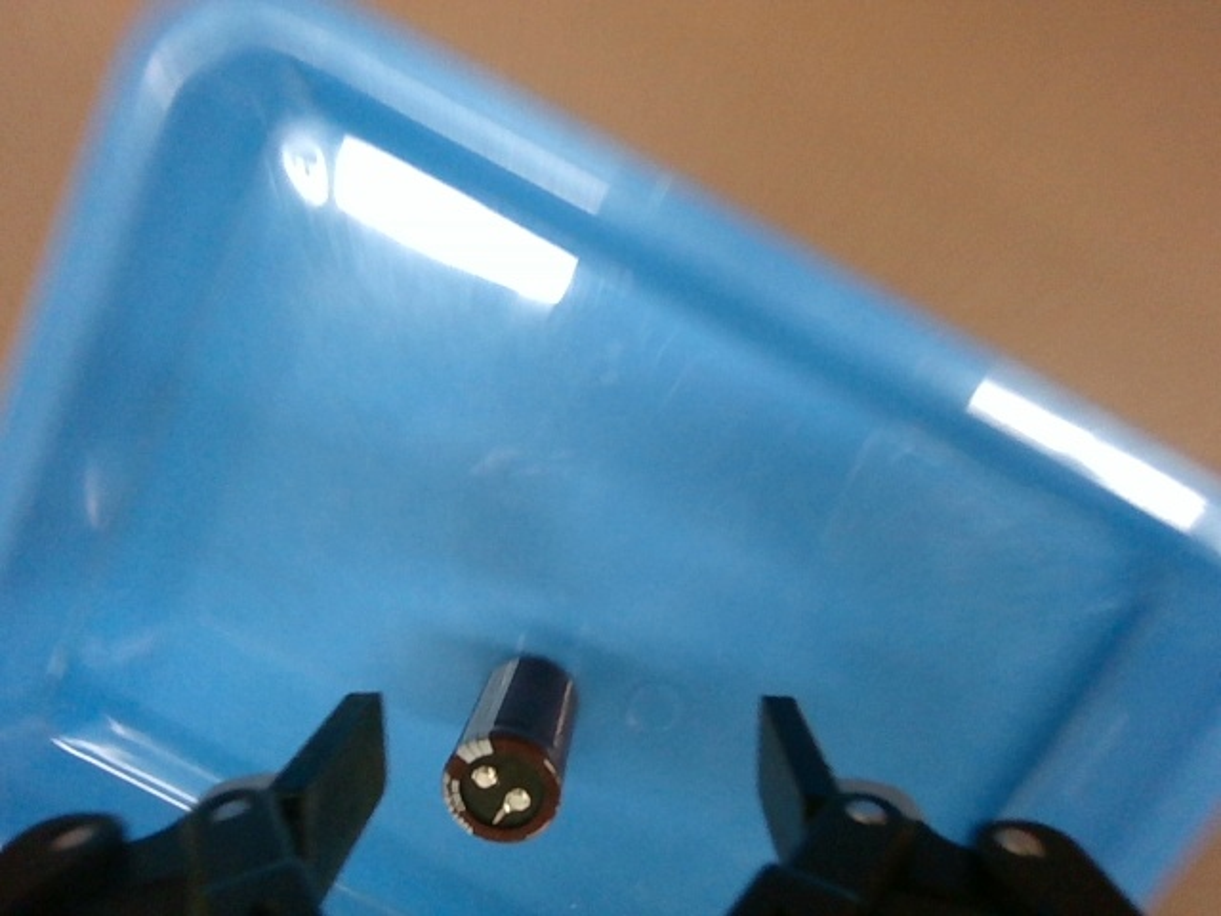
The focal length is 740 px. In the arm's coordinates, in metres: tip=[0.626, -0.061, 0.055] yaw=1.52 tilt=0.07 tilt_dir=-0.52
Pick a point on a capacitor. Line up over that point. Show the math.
Capacitor: pixel (512, 747)
Spot straight below the gripper: (588, 645)
Gap right in the picture ≈ -0.015 m
Gap up in the picture ≈ -0.006 m
Picture right, in the arm's axes = (cos(yaw), sin(yaw)) = (cos(1.52), sin(1.52)) = (0.051, 0.999)
Picture up, in the arm's axes = (-sin(yaw), cos(yaw)) = (-0.999, 0.051)
Move = gap right × picture right + gap up × picture up = -0.015 × (0.051, 0.999) + (-0.006) × (-0.999, 0.051) = (0.005, -0.015) m
New position = tip + move = (0.626, -0.061) + (0.005, -0.015) = (0.631, -0.076) m
Distance to move = √(0.005² + (-0.015)²) = 0.016 m
Lined up already (within 0.02 m)? 0.016 < 0.02, so yes
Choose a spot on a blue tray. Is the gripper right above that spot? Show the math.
Blue tray: pixel (231, 308)
Spot straight below the gripper: (588, 645)
Gap right in the picture ≈ -0.097 m
Gap up in the picture ≈ 0.100 m
Picture right, in the arm's axes = (cos(yaw), sin(yaw)) = (cos(1.52), sin(1.52)) = (0.051, 0.999)
Picture up, in the arm's axes = (-sin(yaw), cos(yaw)) = (-0.999, 0.051)
Move = gap right × picture right + gap up × picture up = -0.097 × (0.051, 0.999) + 0.100 × (-0.999, 0.051) = (-0.105, -0.092) m
New position = tip + move = (0.626, -0.061) + (-0.105, -0.092) = (0.521, -0.153) m
Distance to move = √((-0.105)² + (-0.092)²) = 0.140 m
Lined up (within 0.02 m)? 0.140 ≥ 0.02, so no
